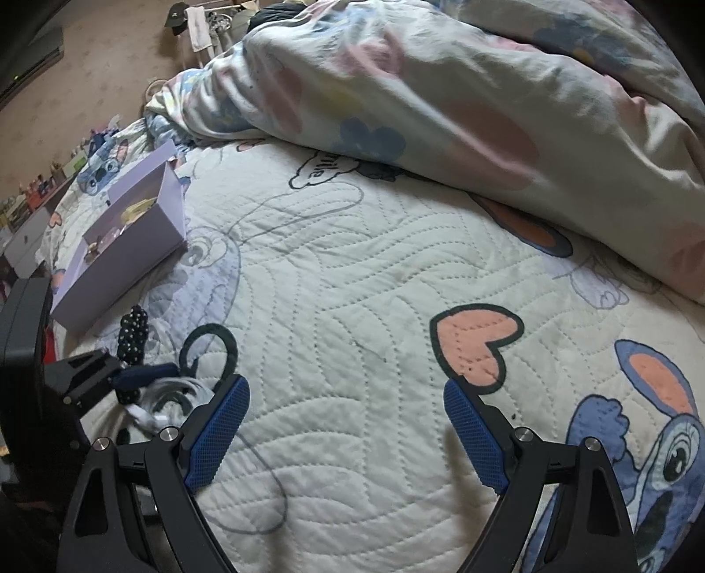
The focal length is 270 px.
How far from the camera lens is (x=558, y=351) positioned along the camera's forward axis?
0.425 ft

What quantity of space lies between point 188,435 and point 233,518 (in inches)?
3.87

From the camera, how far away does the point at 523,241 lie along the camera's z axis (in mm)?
195

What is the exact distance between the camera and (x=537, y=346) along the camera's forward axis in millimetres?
134

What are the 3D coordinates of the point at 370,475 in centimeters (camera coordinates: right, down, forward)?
(1.2, 9.1, 12.0)

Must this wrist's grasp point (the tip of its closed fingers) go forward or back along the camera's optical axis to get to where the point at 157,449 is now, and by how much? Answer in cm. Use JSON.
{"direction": "back", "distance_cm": 7.1}

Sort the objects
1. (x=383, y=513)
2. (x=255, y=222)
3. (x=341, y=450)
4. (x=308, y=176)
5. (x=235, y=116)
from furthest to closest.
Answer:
(x=235, y=116)
(x=308, y=176)
(x=255, y=222)
(x=341, y=450)
(x=383, y=513)

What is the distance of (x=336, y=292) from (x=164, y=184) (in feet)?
0.893

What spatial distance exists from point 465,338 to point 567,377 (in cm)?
7.3

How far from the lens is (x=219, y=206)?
0.299 meters

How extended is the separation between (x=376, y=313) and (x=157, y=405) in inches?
7.26

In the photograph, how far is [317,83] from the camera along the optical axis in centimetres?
25.3

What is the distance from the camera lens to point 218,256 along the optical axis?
0.251 m

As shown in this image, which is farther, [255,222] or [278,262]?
[255,222]

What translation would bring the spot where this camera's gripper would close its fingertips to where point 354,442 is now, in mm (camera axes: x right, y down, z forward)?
(3, 41, 6)

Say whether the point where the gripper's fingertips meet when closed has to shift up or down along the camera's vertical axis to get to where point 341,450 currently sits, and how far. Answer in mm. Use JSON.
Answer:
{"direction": "down", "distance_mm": 46}

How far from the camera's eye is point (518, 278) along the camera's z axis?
17.1cm

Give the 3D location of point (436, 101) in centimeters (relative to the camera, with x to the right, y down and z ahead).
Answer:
(8.5, -18.9, 19.6)

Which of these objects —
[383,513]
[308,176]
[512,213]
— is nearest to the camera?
[383,513]

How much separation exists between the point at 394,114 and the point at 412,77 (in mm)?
48

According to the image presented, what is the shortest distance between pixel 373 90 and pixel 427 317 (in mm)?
235

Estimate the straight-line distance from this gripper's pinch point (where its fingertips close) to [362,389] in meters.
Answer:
0.028

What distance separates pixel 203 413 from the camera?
0.080 metres

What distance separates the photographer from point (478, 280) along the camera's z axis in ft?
0.577

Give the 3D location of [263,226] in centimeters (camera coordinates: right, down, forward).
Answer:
(-8.5, -7.6, 26.2)

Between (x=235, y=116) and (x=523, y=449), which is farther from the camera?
(x=235, y=116)

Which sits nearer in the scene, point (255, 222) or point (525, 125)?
point (525, 125)
